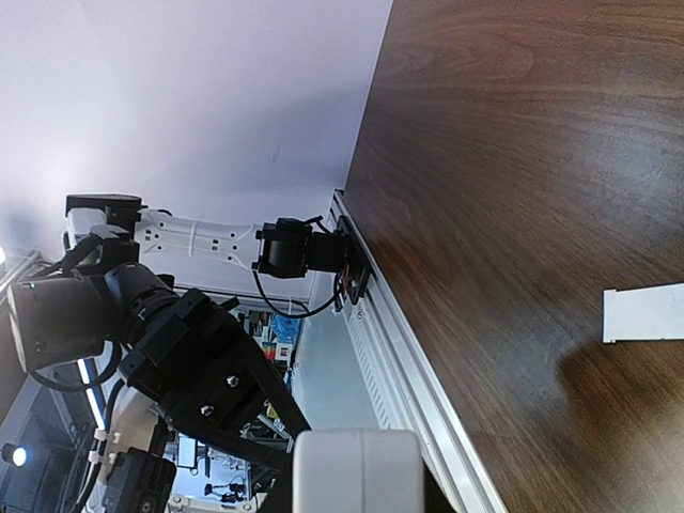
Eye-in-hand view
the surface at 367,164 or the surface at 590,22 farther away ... The surface at 367,164.
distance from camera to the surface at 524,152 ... 9in.
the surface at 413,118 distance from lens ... 17in.
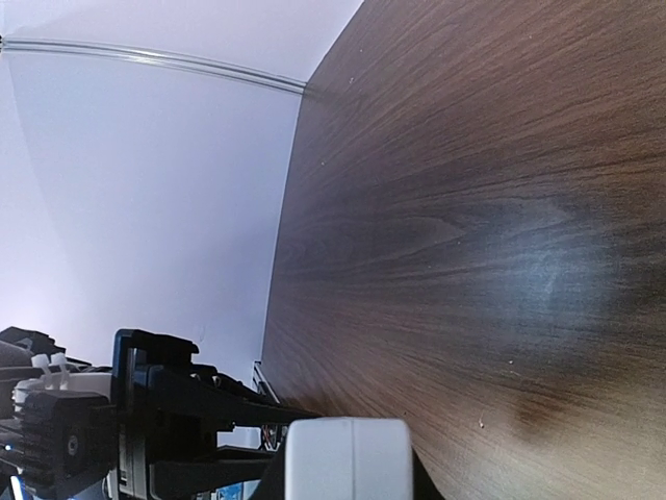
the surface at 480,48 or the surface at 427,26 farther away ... The surface at 427,26.
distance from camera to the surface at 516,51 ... 7in.
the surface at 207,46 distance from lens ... 29in.
